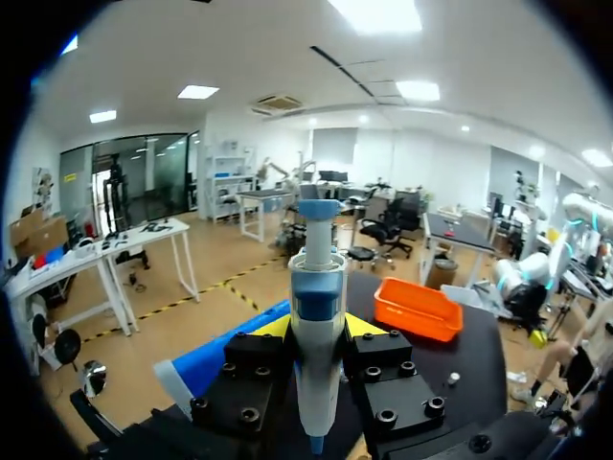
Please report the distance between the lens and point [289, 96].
311 centimeters
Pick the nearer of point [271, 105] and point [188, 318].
point [188, 318]
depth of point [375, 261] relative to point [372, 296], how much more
204 centimeters
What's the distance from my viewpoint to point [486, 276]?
238 centimeters
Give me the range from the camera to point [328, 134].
563 centimeters
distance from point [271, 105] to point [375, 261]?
370 centimeters
